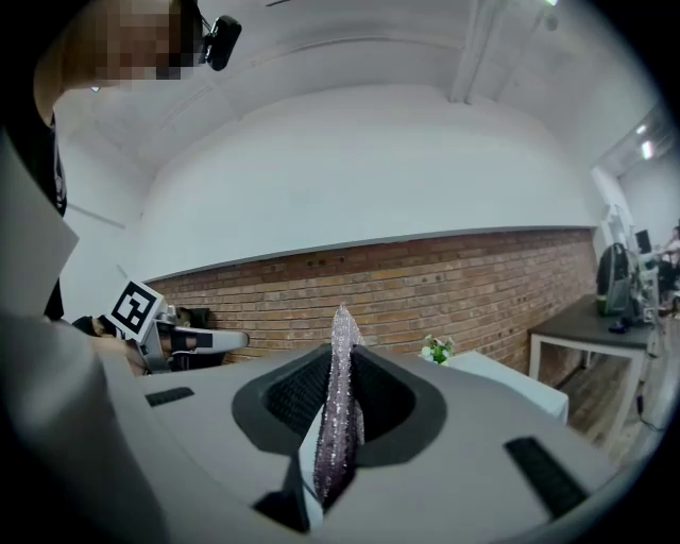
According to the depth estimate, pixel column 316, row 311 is 35 inches from the camera.
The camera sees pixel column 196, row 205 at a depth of 40 inches.
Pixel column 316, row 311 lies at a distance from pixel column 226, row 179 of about 48 inches.
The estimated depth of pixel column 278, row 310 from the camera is 36 inches.
